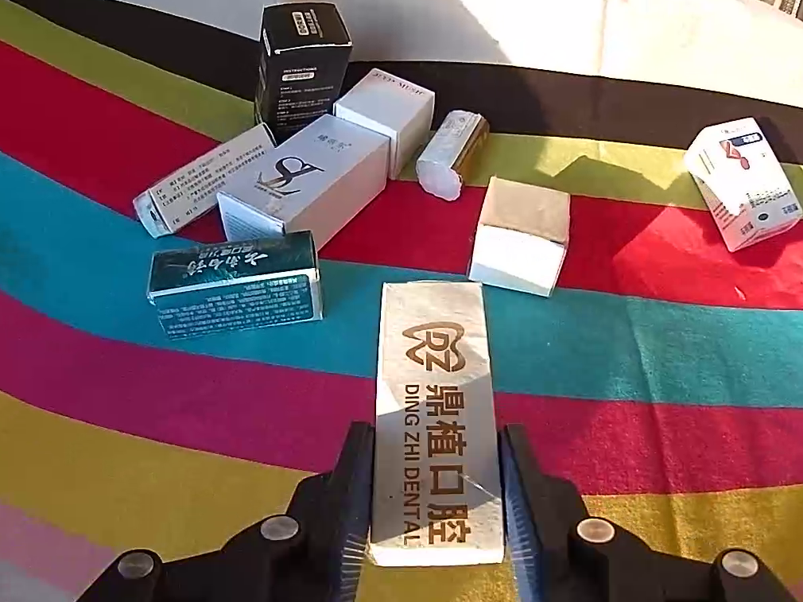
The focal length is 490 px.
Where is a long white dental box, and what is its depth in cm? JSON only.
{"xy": [436, 410], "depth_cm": 11.7}
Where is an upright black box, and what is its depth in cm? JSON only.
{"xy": [303, 63], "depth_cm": 20.3}
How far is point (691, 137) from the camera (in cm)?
26.3
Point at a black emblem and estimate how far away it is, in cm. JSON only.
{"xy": [290, 175], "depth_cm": 21.0}
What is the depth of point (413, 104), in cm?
24.3
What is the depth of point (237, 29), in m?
0.253
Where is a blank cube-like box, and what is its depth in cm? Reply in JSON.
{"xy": [521, 243], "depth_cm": 20.7}
